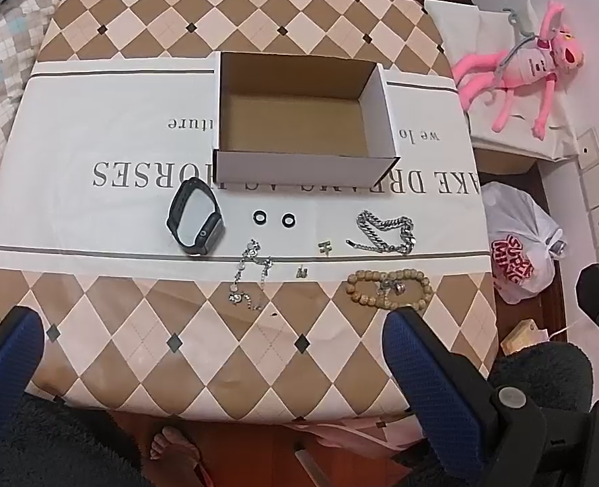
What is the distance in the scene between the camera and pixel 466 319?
0.434 meters

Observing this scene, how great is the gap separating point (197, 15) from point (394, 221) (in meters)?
0.361

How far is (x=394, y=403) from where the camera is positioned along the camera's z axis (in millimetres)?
396

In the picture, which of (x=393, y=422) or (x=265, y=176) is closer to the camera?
(x=265, y=176)

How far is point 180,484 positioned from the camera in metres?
0.588

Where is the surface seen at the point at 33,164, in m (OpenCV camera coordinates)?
(-0.288, -0.082, 0.378)

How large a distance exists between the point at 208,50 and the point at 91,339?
0.361m

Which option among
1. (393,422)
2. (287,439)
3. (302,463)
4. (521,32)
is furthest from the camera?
(521,32)

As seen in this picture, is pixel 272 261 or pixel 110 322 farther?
pixel 272 261

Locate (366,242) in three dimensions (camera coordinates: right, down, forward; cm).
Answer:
(7.1, 0.0, 43.3)

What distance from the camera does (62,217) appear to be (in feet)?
1.220

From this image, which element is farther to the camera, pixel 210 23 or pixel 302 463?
pixel 302 463

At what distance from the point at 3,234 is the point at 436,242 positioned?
1.549 ft

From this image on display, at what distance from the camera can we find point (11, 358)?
3.15 inches

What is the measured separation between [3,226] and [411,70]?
0.541 meters

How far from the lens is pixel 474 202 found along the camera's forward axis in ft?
1.565

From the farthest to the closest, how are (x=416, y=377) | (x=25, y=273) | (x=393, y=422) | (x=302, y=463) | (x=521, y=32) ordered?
(x=521, y=32)
(x=302, y=463)
(x=393, y=422)
(x=25, y=273)
(x=416, y=377)

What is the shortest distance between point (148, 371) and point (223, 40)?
0.397 m

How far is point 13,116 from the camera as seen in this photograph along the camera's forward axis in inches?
15.40

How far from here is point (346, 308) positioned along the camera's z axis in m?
0.410

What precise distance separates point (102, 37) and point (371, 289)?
1.465 feet

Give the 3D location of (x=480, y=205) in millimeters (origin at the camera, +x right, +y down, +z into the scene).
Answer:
(226, -39, 478)

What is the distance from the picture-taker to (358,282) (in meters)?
0.420
